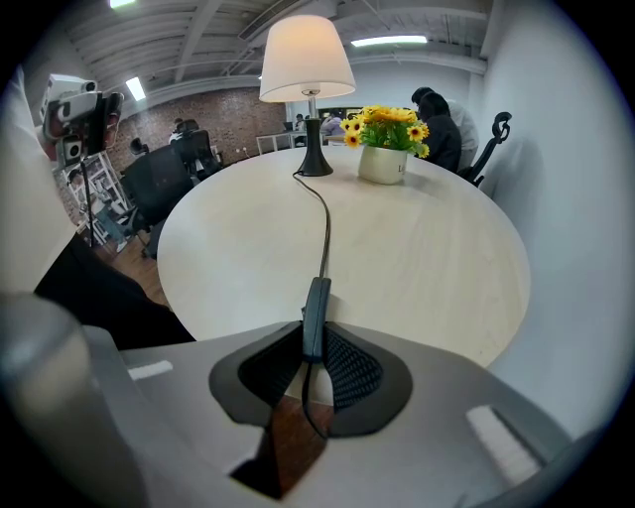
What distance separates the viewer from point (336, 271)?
0.14 metres

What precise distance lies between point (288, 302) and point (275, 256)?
0.06 m

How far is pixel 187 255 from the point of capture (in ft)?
0.55

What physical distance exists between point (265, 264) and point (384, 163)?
0.31 m

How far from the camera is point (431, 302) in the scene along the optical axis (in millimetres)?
112

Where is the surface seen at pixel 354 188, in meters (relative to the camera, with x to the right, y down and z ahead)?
(0.077, -0.128, 0.291)

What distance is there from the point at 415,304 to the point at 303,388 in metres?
0.12

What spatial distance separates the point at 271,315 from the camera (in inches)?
4.48

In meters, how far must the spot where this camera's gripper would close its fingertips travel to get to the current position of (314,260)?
0.07

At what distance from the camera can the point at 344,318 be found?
0.362ft

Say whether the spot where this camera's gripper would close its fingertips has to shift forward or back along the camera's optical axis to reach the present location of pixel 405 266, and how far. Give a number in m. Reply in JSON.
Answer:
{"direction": "forward", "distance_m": 0.037}

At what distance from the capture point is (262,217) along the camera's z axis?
221mm

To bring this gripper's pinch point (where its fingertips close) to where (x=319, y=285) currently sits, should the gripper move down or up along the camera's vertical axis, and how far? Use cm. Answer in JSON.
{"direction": "up", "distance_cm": 2.6}

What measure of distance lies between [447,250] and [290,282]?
0.639 feet

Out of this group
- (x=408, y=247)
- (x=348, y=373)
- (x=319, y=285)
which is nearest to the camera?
(x=348, y=373)

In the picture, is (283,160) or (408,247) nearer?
(408,247)

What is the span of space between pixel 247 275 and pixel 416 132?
15.56 inches

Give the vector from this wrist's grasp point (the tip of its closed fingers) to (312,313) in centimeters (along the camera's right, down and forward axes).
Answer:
(0.3, -0.7, -0.2)

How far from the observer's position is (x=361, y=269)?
145mm

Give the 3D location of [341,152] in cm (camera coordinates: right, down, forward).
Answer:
(10.8, -43.4, 59.2)

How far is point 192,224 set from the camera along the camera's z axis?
0.737 ft

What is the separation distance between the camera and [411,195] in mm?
267

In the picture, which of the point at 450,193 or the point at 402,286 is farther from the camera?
the point at 450,193

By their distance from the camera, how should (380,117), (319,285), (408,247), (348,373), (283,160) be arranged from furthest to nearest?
1. (283,160)
2. (380,117)
3. (408,247)
4. (319,285)
5. (348,373)

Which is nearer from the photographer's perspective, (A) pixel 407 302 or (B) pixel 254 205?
(A) pixel 407 302

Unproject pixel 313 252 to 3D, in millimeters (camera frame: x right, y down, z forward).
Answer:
(-5, 3, 165)

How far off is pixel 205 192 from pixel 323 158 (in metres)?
0.33
